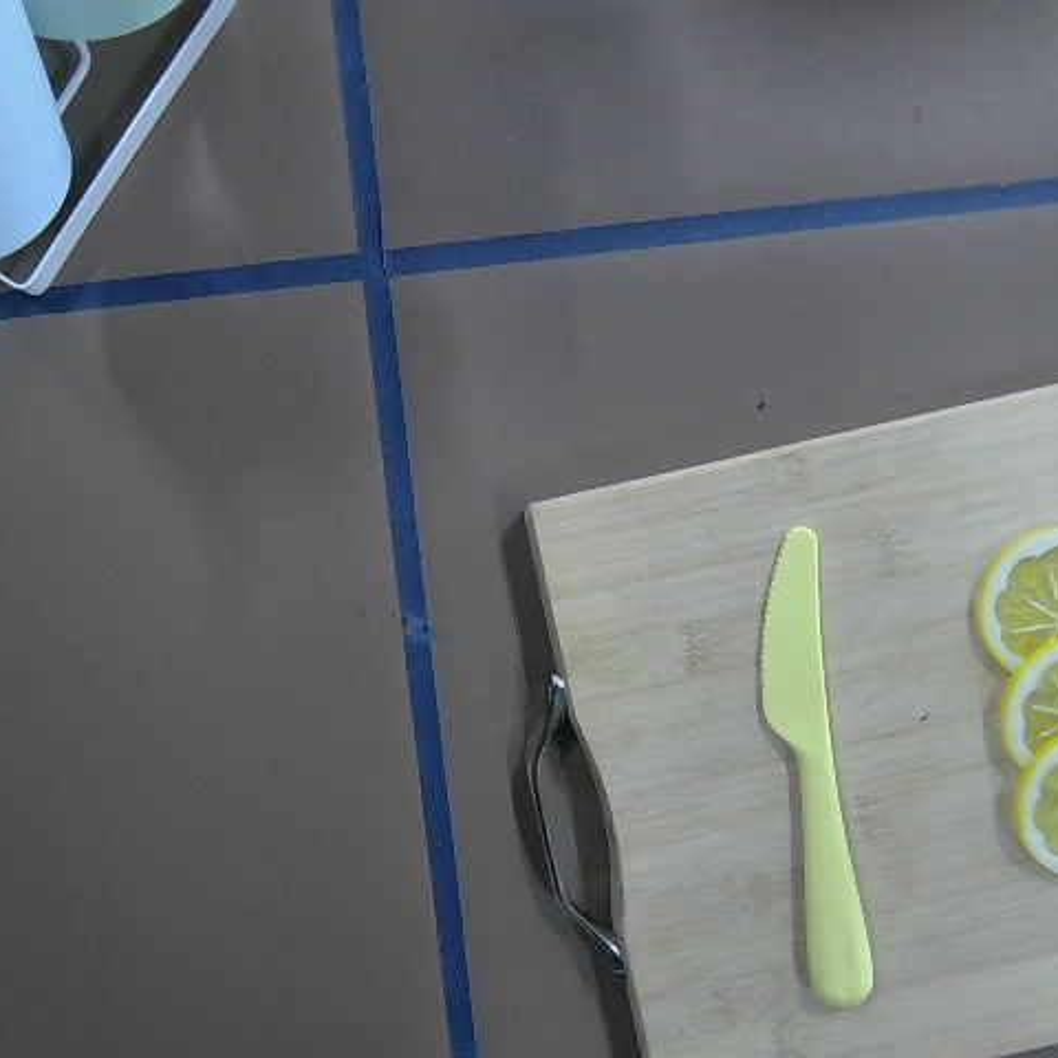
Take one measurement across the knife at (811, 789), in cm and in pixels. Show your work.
Real size ≈ 17.0 cm
Edges: (780, 552), (840, 1009)
Size in pixels = √((840 − 780)² + (1009 − 552)²) = 461 px
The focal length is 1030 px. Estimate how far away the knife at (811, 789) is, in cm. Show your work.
Distance from the camera = focal length × real size / size in pixels = 1030 × 17.0 / 461 = 38.0 cm
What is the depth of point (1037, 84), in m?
0.380
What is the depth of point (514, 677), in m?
0.384
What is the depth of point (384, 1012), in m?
0.388
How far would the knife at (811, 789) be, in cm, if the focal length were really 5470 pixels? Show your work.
Distance from the camera = focal length × real size / size in pixels = 5470 × 17.0 / 461 = 201.7 cm
